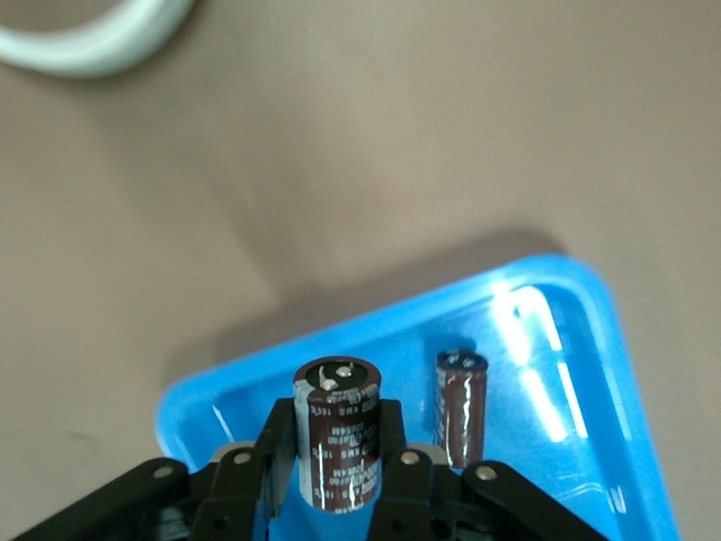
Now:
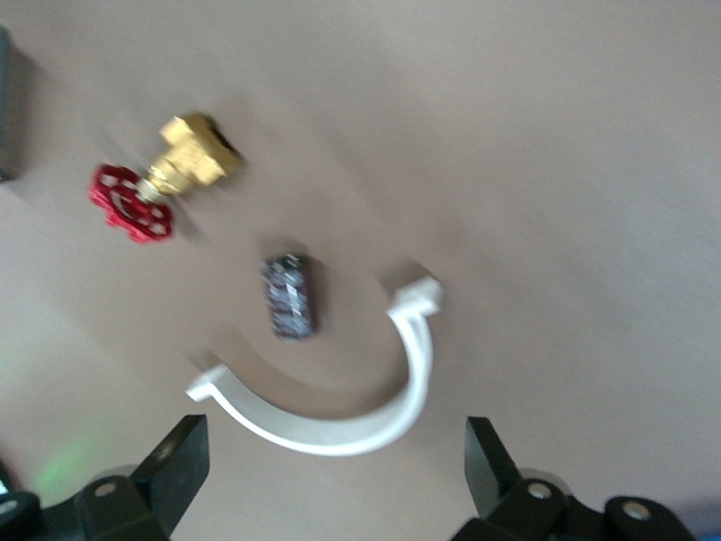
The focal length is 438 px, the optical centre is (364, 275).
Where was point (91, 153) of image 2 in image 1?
out of view
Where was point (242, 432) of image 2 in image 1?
out of view
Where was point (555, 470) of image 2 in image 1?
[341, 164]
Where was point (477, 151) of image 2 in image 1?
out of view
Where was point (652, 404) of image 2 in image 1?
[458, 51]
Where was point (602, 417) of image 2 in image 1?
[402, 70]
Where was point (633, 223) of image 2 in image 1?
out of view
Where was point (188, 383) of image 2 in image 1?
out of view
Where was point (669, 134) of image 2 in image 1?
out of view
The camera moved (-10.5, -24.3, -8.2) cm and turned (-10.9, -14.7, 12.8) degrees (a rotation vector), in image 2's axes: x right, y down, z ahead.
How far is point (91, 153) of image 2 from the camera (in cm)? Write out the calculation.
Match in image 1: out of view, so can't triangulate
Depth by eye ≈ 26.9 cm
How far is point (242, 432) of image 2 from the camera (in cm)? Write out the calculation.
Match in image 1: out of view, so can't triangulate
Depth by eye ≈ 36.0 cm
